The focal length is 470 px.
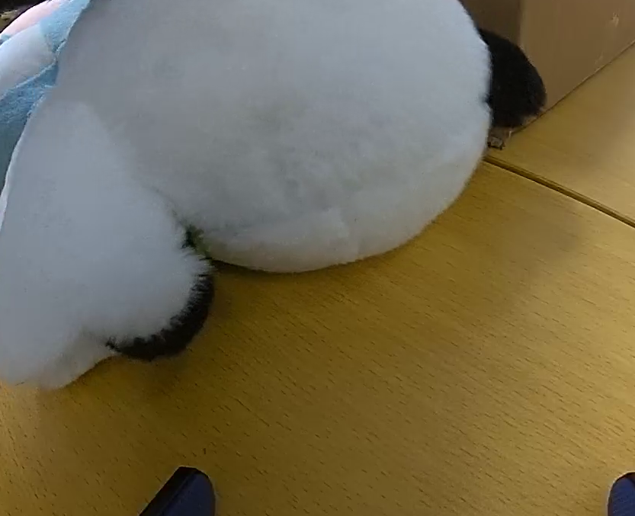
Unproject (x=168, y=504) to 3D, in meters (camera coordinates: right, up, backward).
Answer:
(-0.035, -0.052, -0.090)

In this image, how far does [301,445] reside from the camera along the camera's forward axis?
126 mm

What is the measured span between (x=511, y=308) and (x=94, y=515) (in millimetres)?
152

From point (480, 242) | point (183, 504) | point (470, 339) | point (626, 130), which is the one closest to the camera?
point (183, 504)

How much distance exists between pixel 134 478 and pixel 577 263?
17.1 cm

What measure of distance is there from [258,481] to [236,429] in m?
0.018

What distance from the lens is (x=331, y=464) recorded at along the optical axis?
0.120 m

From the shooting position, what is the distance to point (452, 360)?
137mm

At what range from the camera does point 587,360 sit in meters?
0.128

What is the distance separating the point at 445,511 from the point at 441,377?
0.041 meters

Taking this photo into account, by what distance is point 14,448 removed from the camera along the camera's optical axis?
0.139m

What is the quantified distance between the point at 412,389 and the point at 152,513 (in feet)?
0.267

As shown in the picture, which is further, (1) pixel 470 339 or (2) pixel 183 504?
(1) pixel 470 339

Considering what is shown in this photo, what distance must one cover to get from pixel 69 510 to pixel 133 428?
36 millimetres

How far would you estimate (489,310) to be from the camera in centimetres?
14.8

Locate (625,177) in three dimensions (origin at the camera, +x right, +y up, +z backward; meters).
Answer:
(0.145, 0.045, -0.190)

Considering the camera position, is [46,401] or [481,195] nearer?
[46,401]

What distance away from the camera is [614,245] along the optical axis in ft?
0.526

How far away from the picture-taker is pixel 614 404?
0.115 m

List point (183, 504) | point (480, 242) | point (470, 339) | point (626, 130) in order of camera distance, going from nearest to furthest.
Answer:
point (183, 504), point (470, 339), point (480, 242), point (626, 130)

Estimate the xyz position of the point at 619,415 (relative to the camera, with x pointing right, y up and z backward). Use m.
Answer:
(0.089, -0.045, -0.112)

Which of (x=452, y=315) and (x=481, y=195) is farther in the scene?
(x=481, y=195)

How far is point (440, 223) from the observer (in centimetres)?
18.1
